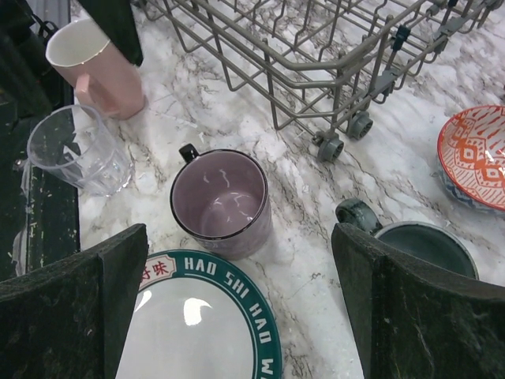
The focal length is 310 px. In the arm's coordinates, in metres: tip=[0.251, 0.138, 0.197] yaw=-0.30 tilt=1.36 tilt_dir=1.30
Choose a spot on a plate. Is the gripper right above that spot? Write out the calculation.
Plate: pixel (202, 324)
Spot straight below the gripper: (268, 293)
Offset right in the image ≈ -0.064 m
Offset up in the image ≈ -0.028 m
Image right, in the arm's axes = (cos(yaw), sin(yaw)) = (cos(-0.30), sin(-0.30)) = (0.955, -0.296)
Image up, in the arm's axes = (-sin(yaw), cos(yaw)) = (0.296, 0.955)
Move = offset right × image right + offset up × image up = -0.064 × (0.955, -0.296) + (-0.028) × (0.296, 0.955) = (-0.069, -0.008) m
Target = tip + move = (0.251, 0.138) + (-0.069, -0.008) = (0.182, 0.130) m
Distance to move = √((-0.069)² + (-0.008)²) = 0.069 m
Lined up (within 0.02 m)? 0.069 ≥ 0.02, so no
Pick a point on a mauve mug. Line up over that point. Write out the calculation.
Mauve mug: pixel (219, 203)
Spot straight below the gripper: (268, 293)
Offset right in the image ≈ -0.052 m
Offset up in the image ≈ 0.101 m
Image right, in the arm's axes = (cos(yaw), sin(yaw)) = (cos(-0.30), sin(-0.30)) = (0.955, -0.296)
Image up, in the arm's axes = (-sin(yaw), cos(yaw)) = (0.296, 0.955)
Move = offset right × image right + offset up × image up = -0.052 × (0.955, -0.296) + 0.101 × (0.296, 0.955) = (-0.020, 0.112) m
Target = tip + move = (0.251, 0.138) + (-0.020, 0.112) = (0.231, 0.250) m
Distance to move = √((-0.020)² + 0.112²) = 0.114 m
Lined up already (within 0.02 m)? 0.114 ≥ 0.02, so no
